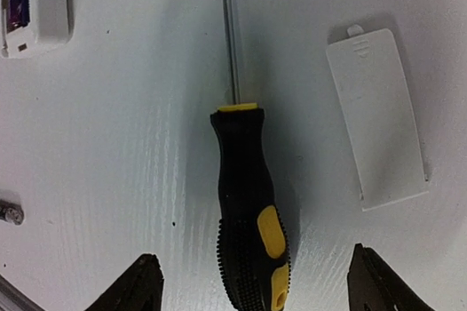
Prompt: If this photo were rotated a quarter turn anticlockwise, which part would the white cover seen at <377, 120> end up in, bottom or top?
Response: Top.

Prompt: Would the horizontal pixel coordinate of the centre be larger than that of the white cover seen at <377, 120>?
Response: No.

